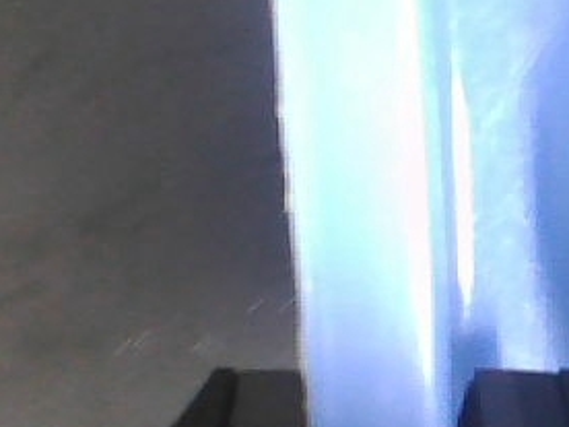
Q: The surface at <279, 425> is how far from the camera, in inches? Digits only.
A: 3.8
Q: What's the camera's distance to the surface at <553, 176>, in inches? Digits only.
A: 6.4
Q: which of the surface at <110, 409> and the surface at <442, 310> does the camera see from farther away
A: surface at <110, 409>
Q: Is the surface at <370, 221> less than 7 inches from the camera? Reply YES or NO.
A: YES
